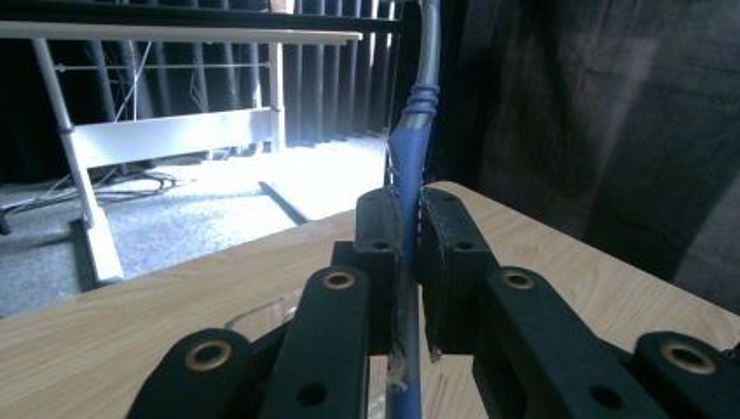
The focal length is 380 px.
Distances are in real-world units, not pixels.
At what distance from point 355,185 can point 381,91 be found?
36.86 inches

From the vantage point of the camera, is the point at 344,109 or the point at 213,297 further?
the point at 344,109

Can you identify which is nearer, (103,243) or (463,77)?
(103,243)

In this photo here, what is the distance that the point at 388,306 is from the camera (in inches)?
3.22

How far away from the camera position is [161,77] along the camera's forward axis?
160.1 centimetres

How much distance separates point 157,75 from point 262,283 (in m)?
1.614

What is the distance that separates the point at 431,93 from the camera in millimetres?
110

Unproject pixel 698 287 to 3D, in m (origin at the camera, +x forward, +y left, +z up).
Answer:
(1.061, -0.928, -0.218)

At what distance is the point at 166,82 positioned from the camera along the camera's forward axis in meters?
1.627

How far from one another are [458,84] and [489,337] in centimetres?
152.4

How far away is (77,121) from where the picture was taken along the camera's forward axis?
1.513 m

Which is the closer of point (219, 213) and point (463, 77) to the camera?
point (463, 77)

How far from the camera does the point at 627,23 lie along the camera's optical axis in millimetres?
1038

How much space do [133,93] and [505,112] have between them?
4.939 feet

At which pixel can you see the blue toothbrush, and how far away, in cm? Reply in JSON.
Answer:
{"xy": [411, 147], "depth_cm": 10.8}

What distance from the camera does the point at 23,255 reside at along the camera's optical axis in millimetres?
1272

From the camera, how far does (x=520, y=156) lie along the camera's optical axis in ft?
4.676

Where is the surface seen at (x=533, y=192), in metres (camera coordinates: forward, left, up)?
(1.418, -0.611, 0.064)
